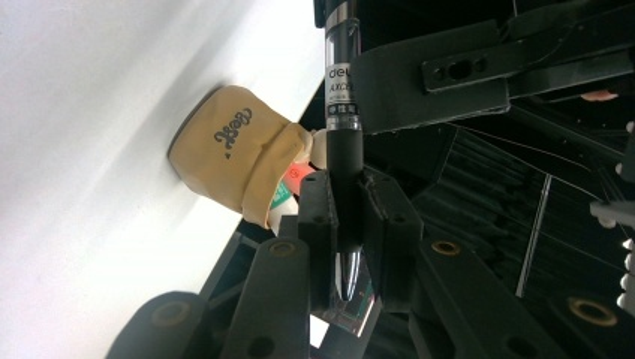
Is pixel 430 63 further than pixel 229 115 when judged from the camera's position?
No

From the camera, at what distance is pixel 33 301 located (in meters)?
0.161

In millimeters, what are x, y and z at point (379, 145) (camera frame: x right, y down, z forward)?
(370, -194, 1916)

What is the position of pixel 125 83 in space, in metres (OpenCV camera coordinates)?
(-0.089, -0.045, 0.150)

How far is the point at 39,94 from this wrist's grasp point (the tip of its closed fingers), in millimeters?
114

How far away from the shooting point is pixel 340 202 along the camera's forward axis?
0.089m

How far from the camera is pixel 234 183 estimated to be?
20.5 cm

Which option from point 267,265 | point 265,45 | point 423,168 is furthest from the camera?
point 423,168

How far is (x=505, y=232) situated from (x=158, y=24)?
11.811 feet

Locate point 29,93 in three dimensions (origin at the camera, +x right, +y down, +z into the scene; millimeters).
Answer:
(-100, -30, 112)

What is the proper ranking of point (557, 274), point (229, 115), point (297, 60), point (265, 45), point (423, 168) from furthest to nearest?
point (557, 274) → point (423, 168) → point (297, 60) → point (265, 45) → point (229, 115)

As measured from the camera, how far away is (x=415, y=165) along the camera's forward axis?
1.917 meters

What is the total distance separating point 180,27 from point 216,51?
4.2cm

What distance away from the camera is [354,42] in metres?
0.088

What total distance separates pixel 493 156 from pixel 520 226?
2.408 ft

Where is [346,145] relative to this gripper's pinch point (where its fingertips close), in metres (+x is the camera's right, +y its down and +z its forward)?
(-0.001, -0.015, -0.024)

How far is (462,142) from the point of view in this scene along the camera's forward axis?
3.166 m

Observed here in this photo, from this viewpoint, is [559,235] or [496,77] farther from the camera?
[559,235]

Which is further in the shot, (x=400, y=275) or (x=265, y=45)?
(x=265, y=45)

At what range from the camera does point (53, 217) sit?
0.147 meters

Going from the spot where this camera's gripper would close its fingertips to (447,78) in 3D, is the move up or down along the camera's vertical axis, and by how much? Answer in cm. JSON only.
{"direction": "up", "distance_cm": 2.8}

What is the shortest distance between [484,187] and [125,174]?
344.6 cm

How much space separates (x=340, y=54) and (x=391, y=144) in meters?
1.890

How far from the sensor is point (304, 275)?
6.3 cm

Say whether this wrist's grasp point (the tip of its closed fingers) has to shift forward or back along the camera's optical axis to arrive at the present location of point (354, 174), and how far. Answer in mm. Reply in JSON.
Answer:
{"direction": "back", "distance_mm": 24}

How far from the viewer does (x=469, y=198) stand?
10.297 ft

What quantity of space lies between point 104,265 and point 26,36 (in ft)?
0.479
